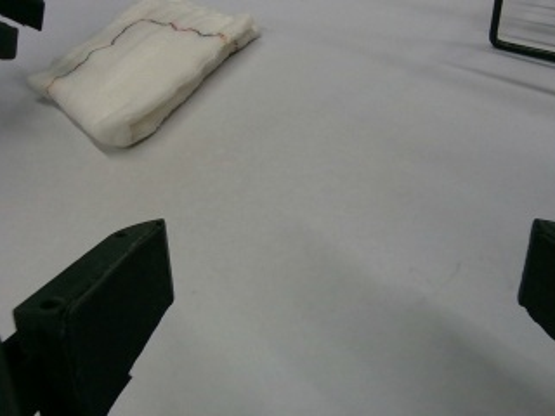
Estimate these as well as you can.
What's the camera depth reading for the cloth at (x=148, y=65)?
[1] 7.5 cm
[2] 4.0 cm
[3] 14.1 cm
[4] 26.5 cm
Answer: [4]
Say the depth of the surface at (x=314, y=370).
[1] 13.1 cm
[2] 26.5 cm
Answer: [1]
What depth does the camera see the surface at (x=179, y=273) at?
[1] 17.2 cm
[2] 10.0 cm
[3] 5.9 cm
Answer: [1]
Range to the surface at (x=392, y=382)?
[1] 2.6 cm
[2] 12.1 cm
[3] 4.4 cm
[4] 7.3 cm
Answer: [2]
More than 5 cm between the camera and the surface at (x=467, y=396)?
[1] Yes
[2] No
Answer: [1]
